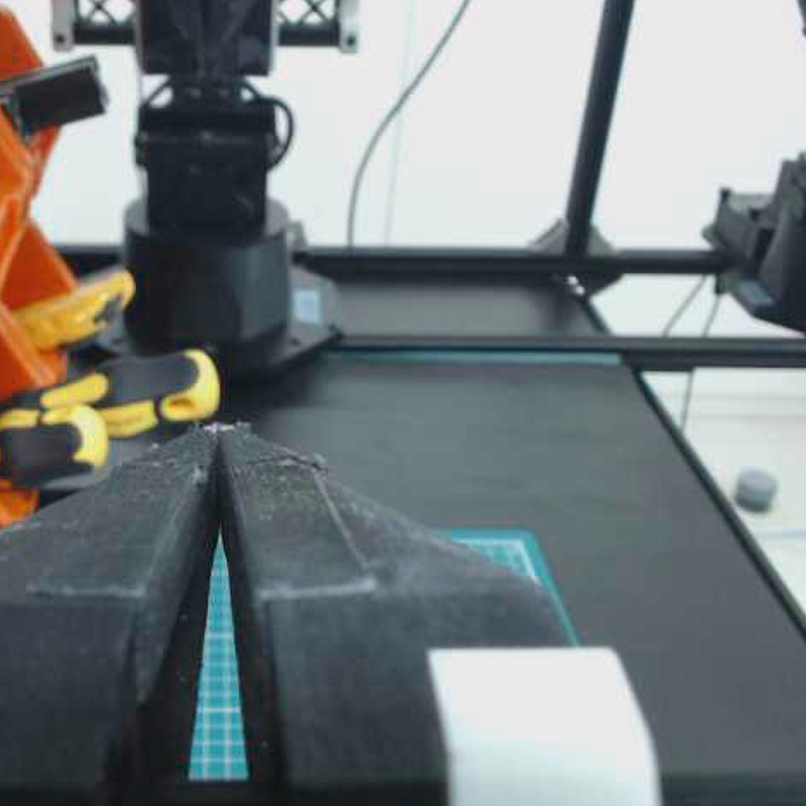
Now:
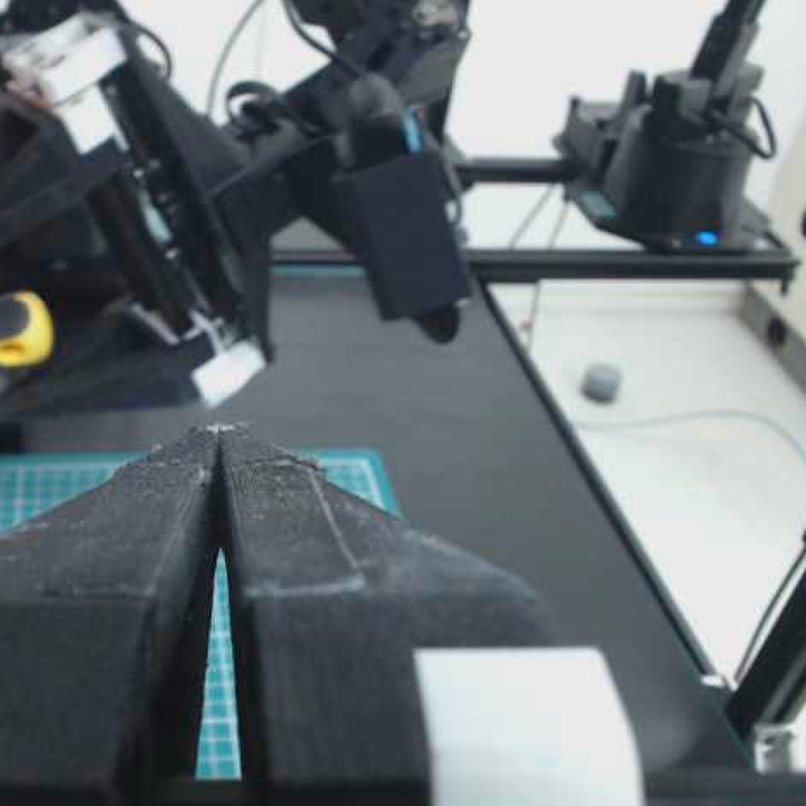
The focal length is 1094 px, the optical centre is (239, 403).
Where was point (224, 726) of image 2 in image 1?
hidden
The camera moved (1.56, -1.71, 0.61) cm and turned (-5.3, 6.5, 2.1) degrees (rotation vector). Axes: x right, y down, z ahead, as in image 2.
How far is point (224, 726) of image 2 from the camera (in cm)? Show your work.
In image 1: hidden, so can't triangulate
Depth by eye ≈ 44.1 cm
